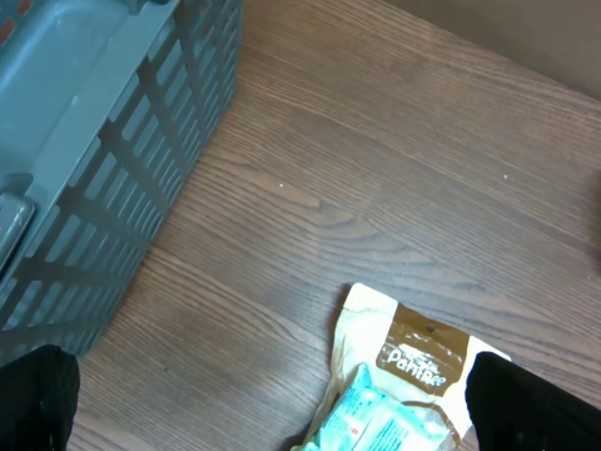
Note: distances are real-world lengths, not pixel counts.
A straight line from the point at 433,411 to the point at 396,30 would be 402 millimetres long.
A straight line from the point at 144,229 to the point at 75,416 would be 200 millimetres long.
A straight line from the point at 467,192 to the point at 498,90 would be 128 millimetres long.
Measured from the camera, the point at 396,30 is 477 millimetres away.
